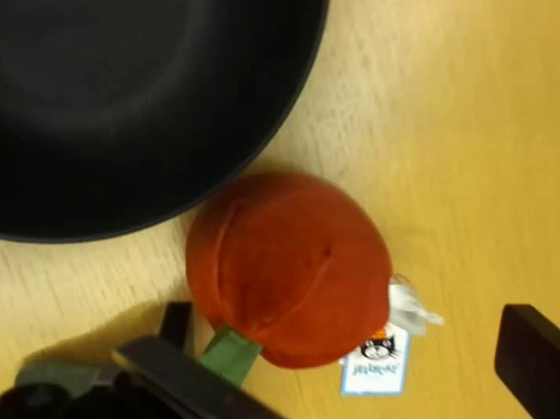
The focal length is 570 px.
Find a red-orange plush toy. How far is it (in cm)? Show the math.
Location: (289, 268)
Edges: (232, 328), (356, 204)
Apparent span = √((356 - 232)² + (328 - 204)²) = 175 px
Actual span ≈ 6.7 cm
Depth = focal length · actual span / apparent span = 570 · 6.7 / 175 = 21.8 cm
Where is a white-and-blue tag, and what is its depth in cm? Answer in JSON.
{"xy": [375, 362], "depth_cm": 29.5}
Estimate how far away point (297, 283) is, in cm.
20.7
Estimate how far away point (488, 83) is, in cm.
26.2
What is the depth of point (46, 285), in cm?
25.9
